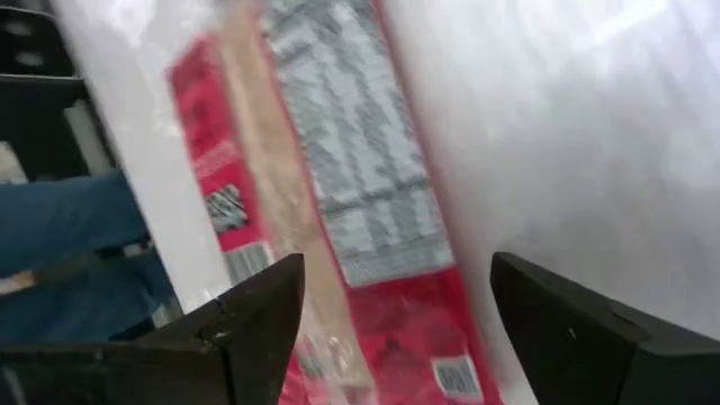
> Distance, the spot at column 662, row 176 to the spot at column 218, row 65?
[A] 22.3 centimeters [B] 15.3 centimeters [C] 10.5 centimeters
B
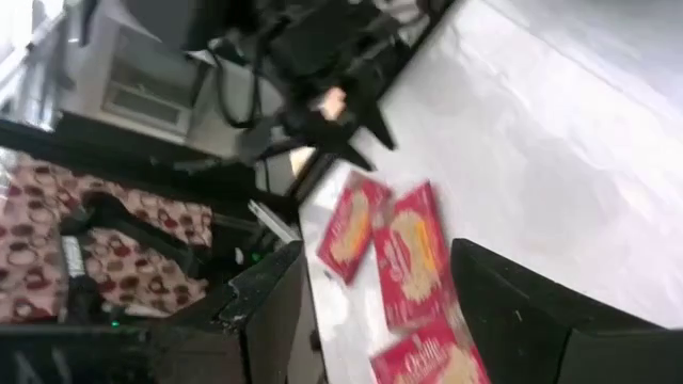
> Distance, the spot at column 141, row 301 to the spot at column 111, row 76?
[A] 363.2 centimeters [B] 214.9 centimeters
A
